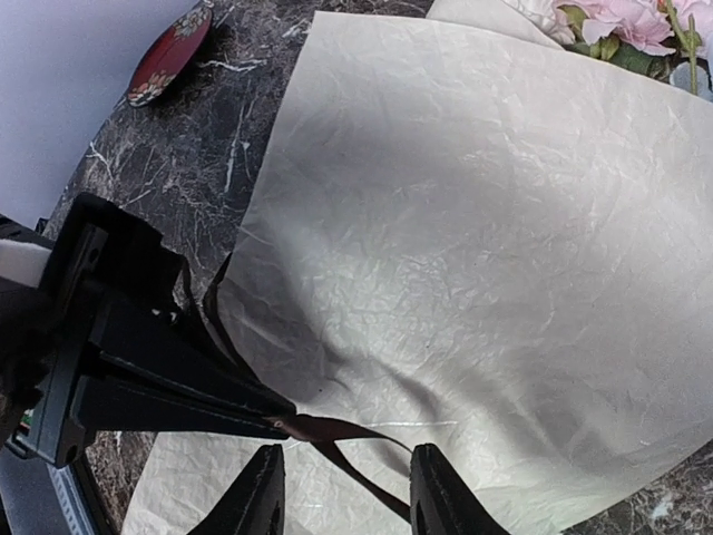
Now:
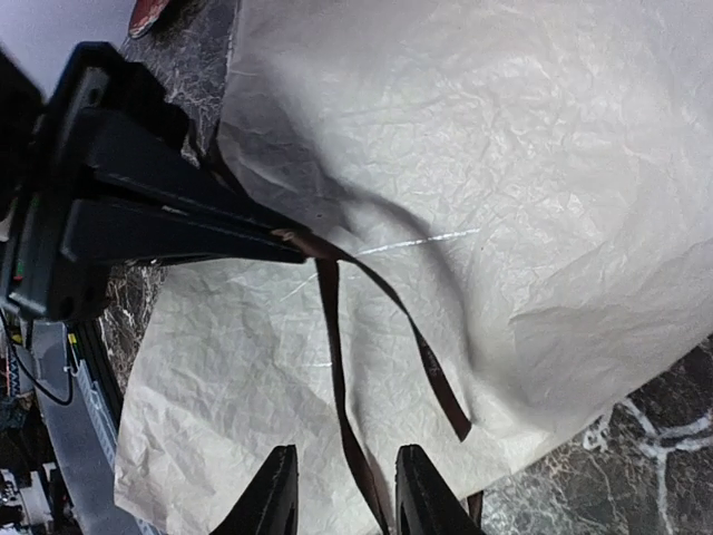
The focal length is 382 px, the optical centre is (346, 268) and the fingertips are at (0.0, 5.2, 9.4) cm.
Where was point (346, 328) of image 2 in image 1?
[335, 480]
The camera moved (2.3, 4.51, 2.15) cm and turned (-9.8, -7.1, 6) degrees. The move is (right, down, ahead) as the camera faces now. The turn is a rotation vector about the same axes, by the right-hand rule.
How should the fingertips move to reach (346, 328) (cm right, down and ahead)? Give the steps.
Match in image 1: (335, 480)
Lens distortion: too large to triangulate
Depth ≈ 14.3 cm
Right of the camera = (x - centre x) * depth / focal length = (346 - 346) * 14.3 / 382 = 0.0 cm
Down from the camera = (y - centre y) * depth / focal length = (328 - 268) * 14.3 / 382 = 2.2 cm
From the fingertips = (right, down, depth) - fingertips = (0.0, 2.2, 14.3) - (0.0, 5.2, 9.4) = (0.0, -3.0, 4.9) cm
If I closed now, would that point be between the fingertips? no
